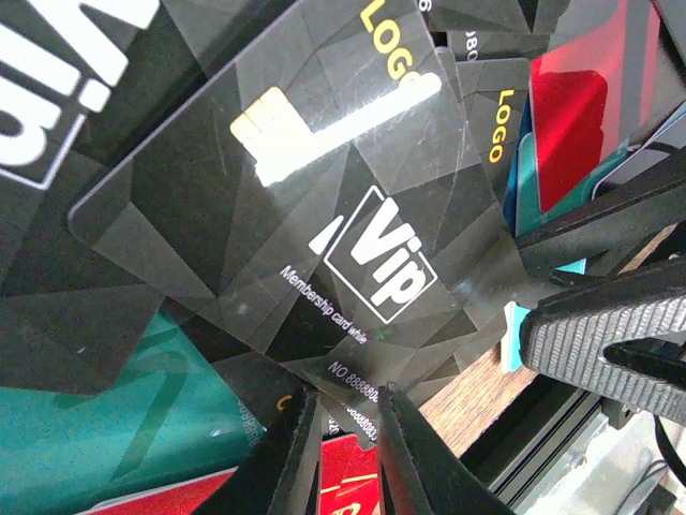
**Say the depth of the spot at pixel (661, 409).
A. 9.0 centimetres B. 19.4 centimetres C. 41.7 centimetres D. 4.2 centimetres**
A.

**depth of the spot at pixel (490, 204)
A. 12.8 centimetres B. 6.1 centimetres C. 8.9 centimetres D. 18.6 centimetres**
C.

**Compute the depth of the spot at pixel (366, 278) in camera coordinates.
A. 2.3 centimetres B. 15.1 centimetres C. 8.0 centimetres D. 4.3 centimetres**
C.

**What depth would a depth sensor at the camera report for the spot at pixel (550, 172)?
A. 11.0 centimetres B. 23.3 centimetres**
A.

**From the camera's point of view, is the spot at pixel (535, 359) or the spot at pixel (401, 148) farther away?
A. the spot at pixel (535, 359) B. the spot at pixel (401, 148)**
A.

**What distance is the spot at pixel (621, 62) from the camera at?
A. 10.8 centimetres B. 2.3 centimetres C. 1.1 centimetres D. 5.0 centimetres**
A.

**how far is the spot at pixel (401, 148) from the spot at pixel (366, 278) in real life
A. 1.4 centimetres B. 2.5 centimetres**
B.

